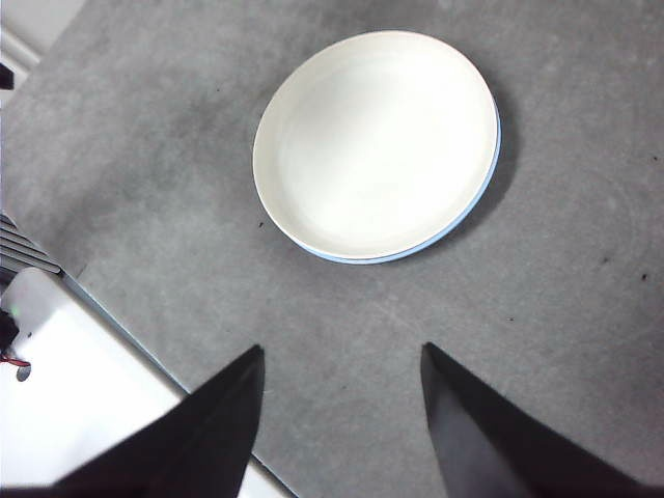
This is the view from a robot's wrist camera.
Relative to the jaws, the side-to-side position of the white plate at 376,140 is 0.031 m right.
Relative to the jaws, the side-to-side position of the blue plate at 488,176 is 0.107 m right.
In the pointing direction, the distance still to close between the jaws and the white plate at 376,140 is 0.311 m.
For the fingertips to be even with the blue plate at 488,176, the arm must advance 0.233 m.
